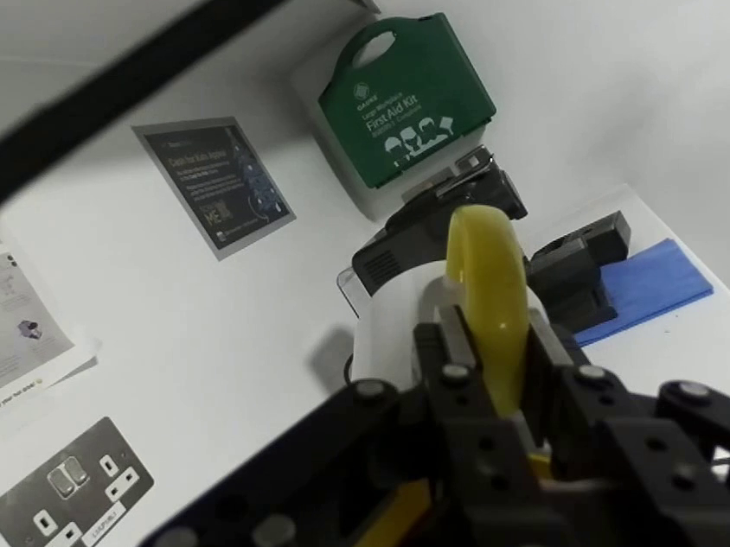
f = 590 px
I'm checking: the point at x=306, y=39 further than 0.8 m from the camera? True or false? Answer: true
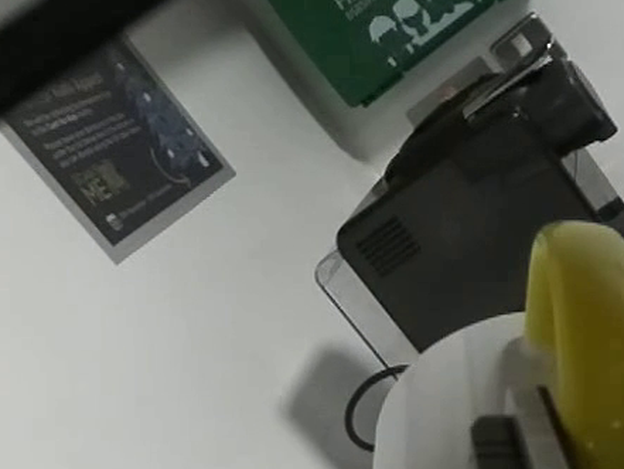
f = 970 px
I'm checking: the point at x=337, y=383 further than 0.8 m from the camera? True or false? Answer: true
